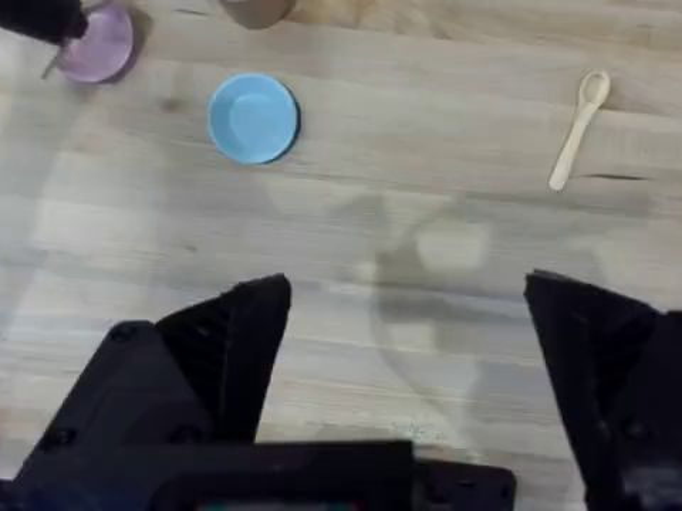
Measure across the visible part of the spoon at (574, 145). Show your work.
Real size: about 11.0 cm
Edges: (560, 189), (600, 70)
Size in the image = sqrt((600 - 560)^2 + (189 - 70)^2) = 126 px
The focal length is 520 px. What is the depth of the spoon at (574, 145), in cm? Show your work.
Depth = focal length * real size / size in the image = 520 * 11.0 / 126 = 45.4 cm
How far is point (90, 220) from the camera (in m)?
0.474
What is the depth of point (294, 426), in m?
0.481
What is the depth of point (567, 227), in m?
0.467
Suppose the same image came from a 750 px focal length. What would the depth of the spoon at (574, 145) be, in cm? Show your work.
Depth = focal length * real size / size in the image = 750 * 11.0 / 126 = 65.5 cm
